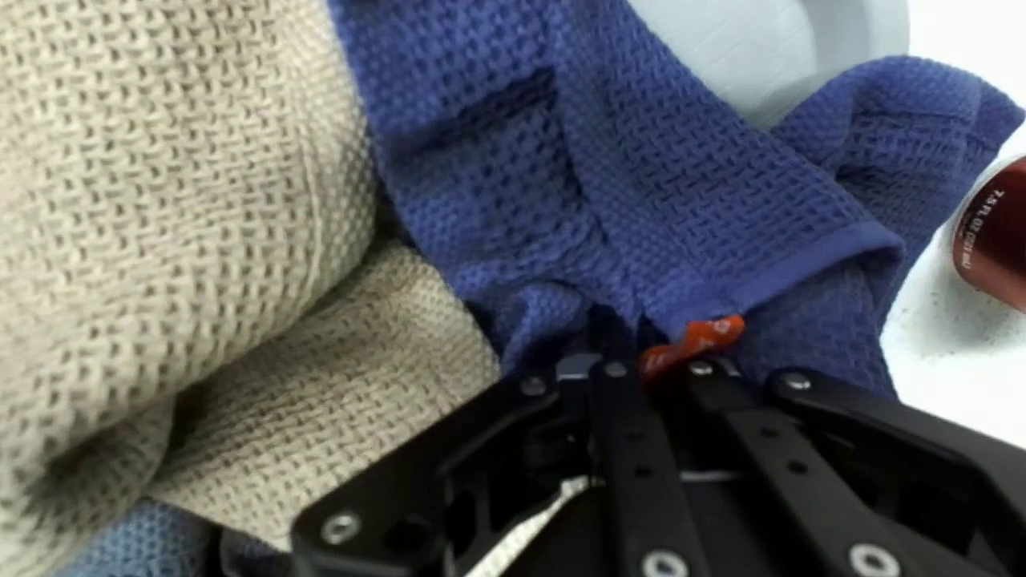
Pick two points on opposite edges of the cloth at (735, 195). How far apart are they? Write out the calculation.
Real span ≈ 15.2 cm
Edge pixels: (382, 173), (950, 210)
Span in the image = √((950 − 382)² + (210 − 173)²) = 569 px
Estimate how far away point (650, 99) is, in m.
0.144
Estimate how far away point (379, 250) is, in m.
0.163
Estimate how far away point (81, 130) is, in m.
0.127
